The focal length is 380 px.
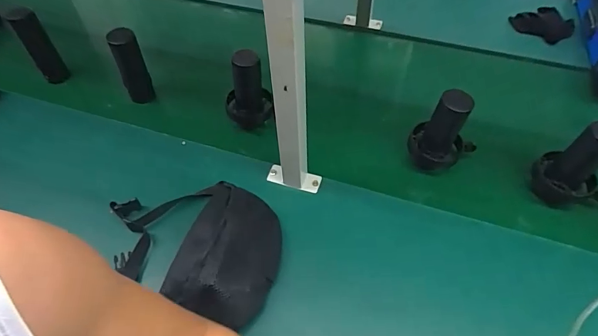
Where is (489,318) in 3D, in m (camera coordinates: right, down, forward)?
(0.285, 0.224, 0.572)

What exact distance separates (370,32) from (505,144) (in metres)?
0.48

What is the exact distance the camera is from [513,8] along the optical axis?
4.142 ft

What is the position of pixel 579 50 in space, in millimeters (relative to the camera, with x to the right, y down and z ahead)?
(700, -292, 954)

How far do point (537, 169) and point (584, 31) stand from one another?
53.9 centimetres

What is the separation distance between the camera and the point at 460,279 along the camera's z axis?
59.9 centimetres

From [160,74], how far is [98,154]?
309mm

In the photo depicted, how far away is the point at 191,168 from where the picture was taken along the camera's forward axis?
754mm

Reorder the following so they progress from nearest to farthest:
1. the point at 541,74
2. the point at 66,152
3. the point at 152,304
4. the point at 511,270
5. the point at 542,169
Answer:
the point at 152,304
the point at 511,270
the point at 542,169
the point at 66,152
the point at 541,74

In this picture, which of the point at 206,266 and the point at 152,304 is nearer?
the point at 152,304

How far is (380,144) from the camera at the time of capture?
0.88m

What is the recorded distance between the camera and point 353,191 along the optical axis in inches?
27.76

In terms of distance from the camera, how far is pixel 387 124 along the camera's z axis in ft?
2.85

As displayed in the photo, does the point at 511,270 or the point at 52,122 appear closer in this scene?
the point at 511,270

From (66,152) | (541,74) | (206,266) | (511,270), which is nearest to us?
(206,266)

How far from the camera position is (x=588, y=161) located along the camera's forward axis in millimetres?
616

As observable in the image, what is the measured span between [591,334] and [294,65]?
55.4cm

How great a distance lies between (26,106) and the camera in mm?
871

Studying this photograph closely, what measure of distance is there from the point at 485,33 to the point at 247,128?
3.333ft

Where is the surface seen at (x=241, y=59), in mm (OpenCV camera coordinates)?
(-107, -201, 706)

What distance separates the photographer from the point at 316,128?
0.89 metres

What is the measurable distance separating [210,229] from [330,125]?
426 millimetres

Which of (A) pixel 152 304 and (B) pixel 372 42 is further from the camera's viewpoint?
(B) pixel 372 42
